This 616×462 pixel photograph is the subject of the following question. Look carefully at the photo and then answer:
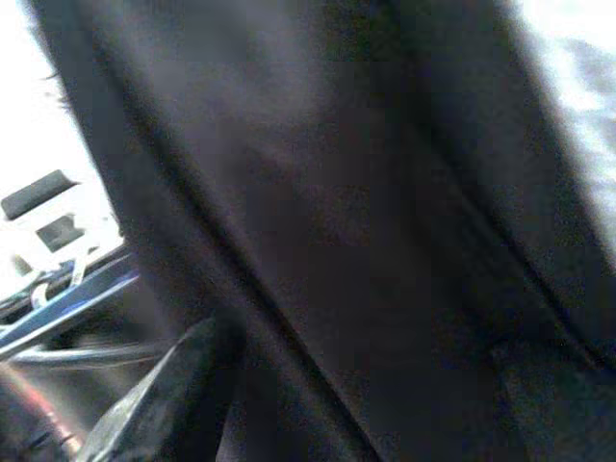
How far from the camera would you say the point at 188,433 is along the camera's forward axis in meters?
0.06

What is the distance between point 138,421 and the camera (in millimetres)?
61

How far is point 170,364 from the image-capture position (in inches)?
2.86

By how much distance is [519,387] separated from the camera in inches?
3.16

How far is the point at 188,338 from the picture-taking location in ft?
0.27

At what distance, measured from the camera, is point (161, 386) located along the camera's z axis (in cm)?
6.7

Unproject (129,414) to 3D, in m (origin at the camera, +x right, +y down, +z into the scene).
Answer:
(-0.029, 0.030, 0.063)

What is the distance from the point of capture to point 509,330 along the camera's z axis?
0.09 meters

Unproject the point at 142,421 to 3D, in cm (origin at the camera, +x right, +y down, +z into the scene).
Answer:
(-2.6, 3.1, 6.2)

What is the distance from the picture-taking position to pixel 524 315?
0.09 m

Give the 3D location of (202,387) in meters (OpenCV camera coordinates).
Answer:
(-0.020, 0.030, 0.073)

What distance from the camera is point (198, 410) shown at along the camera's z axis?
6.9 centimetres
